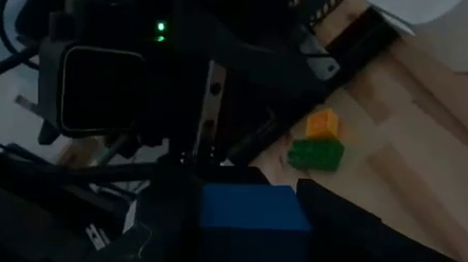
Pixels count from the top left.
**To tow the orange block located at (x=323, y=120) toward the nearer side edge of the picture, do you pull it left?**
No.

**Would a gripper nudging the orange block located at (x=323, y=120) straight to the image's vertical midline push it left or right?**
Left.

